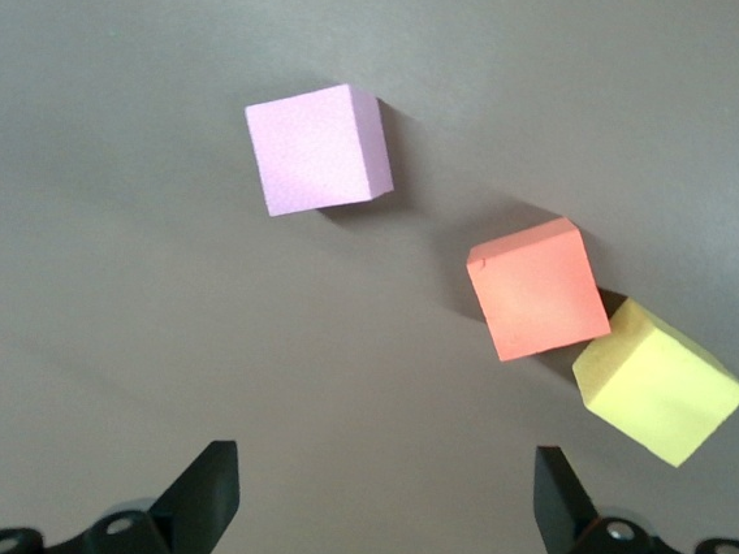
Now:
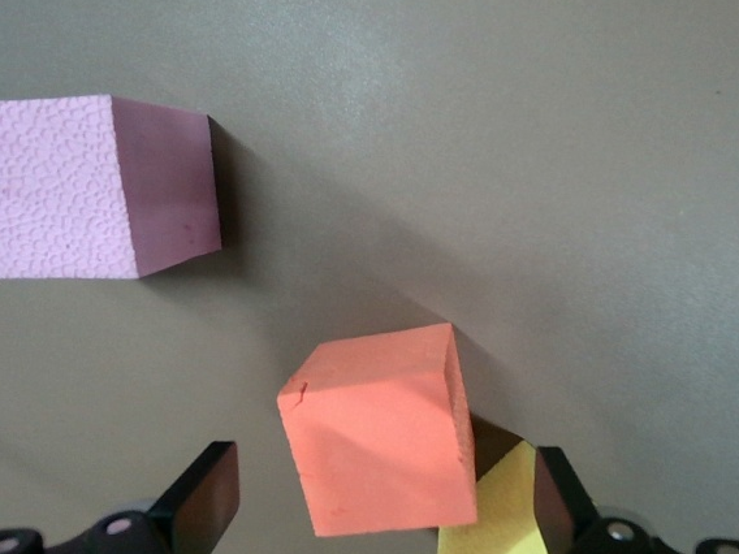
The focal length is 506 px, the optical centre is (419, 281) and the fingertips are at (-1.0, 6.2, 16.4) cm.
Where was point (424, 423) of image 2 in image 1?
[568, 268]
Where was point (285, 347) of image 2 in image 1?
[445, 254]
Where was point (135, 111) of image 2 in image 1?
[356, 94]
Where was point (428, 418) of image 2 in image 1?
[570, 264]
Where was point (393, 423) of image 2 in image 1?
[547, 272]
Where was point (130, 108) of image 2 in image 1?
[355, 92]
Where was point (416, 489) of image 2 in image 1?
[567, 316]
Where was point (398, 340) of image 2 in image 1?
[533, 230]
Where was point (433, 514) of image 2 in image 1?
[581, 331]
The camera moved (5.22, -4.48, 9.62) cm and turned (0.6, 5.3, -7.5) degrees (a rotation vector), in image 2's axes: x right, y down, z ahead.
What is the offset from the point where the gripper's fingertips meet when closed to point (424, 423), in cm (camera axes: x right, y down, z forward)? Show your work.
Match in image 1: (568, 268)
Lens distortion: small
With the camera's turn undone = (568, 268) rotated by (-0.6, -5.3, 7.5) degrees = (519, 290)
Shift in y = 290 − 423 = -133 px
Pixels from centre = 290 − 281 = 9 px
Depth = (focal length × move down − pixels from centre × move ahead) / shift = (506 × (-4.48) − 9 × 9.62) / (-133) = (-2266.88 − 86.58) / (-133) = -2353.46 / (-133) = 17.7 cm
Right of the camera = (x − centre x) × depth / focal length = (424 − 419) × 17.7 / 506 = 0.2 cm
Down from the camera = (y − centre y) × depth / focal length = (423 − 281) × 17.7 / 506 = 5.0 cm
From the fingertips = (right, down, depth) − fingertips = (0.2, 5.0, 17.7) − (-1.0, 6.2, 16.4) = (1.2, -1.2, 1.3) cm
Would closing now pinch that exact spot? maybe
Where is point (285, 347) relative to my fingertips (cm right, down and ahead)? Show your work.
Match in image 1: (445, 254)
Lens distortion: small
With the camera's turn undone = (445, 254) rotated by (-0.6, -5.3, 7.5) degrees = (401, 260)
Shift in x = 401 − 285 = 116 px
Pixels from centre = 401 − 419 = -18 px
Depth = (focal length × move right − pixels from centre × move ahead) / shift = (506 × 5.22 − (-18) × 9.62) / 116 = (2641.32 − (-173.16)) / 116 = 2814.48 / 116 = 24.3 cm
Right of the camera = (x − centre x) × depth / focal length = (285 − 419) × 24.3 / 506 = -6.4 cm
Down from the camera = (y − centre y) × depth / focal length = (347 − 281) × 24.3 / 506 = 3.2 cm
From the fingertips = (right, down, depth) − fingertips = (-6.4, 3.2, 24.3) − (-1.0, 6.2, 16.4) = (-5.4, -3.0, 7.9) cm
Would closing now pinch that exact spot? no
